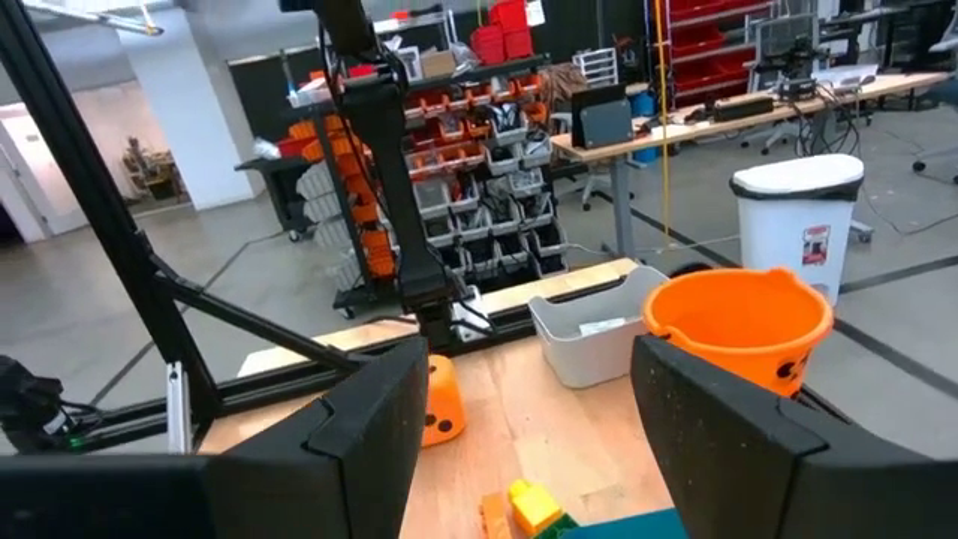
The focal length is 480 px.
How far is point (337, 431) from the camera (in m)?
0.063
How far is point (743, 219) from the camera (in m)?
2.031
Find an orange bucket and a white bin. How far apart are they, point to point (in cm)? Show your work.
Orange bucket: at (743, 324), depth ≈ 53.9 cm
White bin: at (600, 337), depth ≈ 58.2 cm
Gap across the image ≈ 15.1 cm
Depth gap = 58.2 − 53.9 = 4.3 cm
Straight-line distance = √(gap across the image² + depth gap²) = √(15.1² + 4.3²) = 15.7 cm
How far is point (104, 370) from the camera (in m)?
2.764
